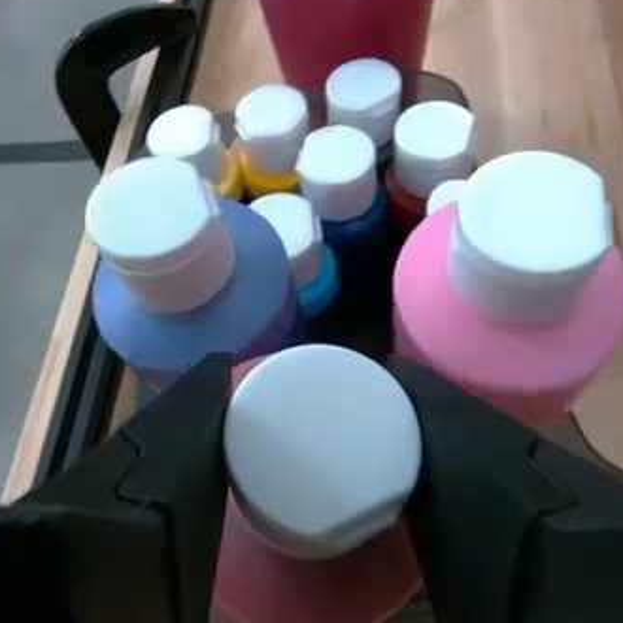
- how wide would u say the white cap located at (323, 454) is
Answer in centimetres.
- 3 centimetres.
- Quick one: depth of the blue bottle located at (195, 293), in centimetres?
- 13 centimetres.
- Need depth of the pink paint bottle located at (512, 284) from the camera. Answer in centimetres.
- 11 centimetres.
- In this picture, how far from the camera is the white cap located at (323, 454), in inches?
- 3 inches.
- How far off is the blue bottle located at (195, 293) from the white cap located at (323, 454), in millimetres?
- 56 millimetres.
